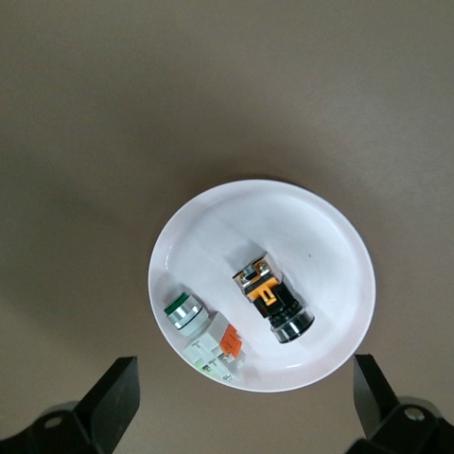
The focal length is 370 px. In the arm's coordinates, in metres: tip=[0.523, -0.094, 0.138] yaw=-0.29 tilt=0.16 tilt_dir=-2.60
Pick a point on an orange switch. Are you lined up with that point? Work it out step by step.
Orange switch: at (270, 297)
Going straight down, the gripper lands at: (270, 273)
Offset right in the image: about 0.001 m
Offset up in the image: about -0.017 m
Image right, in the arm's axes = (cos(yaw), sin(yaw)) = (cos(-0.29), sin(-0.29)) = (0.958, -0.286)
Image up, in the arm's axes = (-sin(yaw), cos(yaw)) = (0.286, 0.958)
Move = offset right * image right + offset up * image up = 0.001 * (0.958, -0.286) + (-0.017) * (0.286, 0.958) = (-0.004, -0.017) m
Target = tip + move = (0.523, -0.094) + (-0.004, -0.017) = (0.519, -0.111) m
Distance to move = sqrt((-0.004)^2 + (-0.017)^2) = 0.017 m
Lined up (within 0.02 m)? 0.017 < 0.02, so yes
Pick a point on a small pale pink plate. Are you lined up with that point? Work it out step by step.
Small pale pink plate: at (286, 218)
Going straight down, the gripper lands at: (270, 273)
Offset right in the image: about 0.010 m
Offset up in the image: about 0.035 m
Image right, in the arm's axes = (cos(yaw), sin(yaw)) = (cos(-0.29), sin(-0.29)) = (0.958, -0.286)
Image up, in the arm's axes = (-sin(yaw), cos(yaw)) = (0.286, 0.958)
Move = offset right * image right + offset up * image up = 0.010 * (0.958, -0.286) + 0.035 * (0.286, 0.958) = (0.020, 0.031) m
Target = tip + move = (0.523, -0.094) + (0.020, 0.031) = (0.543, -0.063) m
Distance to move = sqrt(0.020^2 + 0.031^2) = 0.037 m
Lined up (within 0.02 m)? 0.037 >= 0.02, so no
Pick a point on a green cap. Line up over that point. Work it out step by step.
Green cap: at (202, 336)
Going straight down, the gripper lands at: (270, 273)
Offset right in the image: about -0.054 m
Offset up in the image: about -0.054 m
Image right, in the arm's axes = (cos(yaw), sin(yaw)) = (cos(-0.29), sin(-0.29)) = (0.958, -0.286)
Image up, in the arm's axes = (-sin(yaw), cos(yaw)) = (0.286, 0.958)
Move = offset right * image right + offset up * image up = -0.054 * (0.958, -0.286) + (-0.054) * (0.286, 0.958) = (-0.067, -0.036) m
Target = tip + move = (0.523, -0.094) + (-0.067, -0.036) = (0.456, -0.130) m
Distance to move = sqrt((-0.067)^2 + (-0.036)^2) = 0.076 m
Lined up before moving (within 0.02 m)? 0.076 >= 0.02, so no
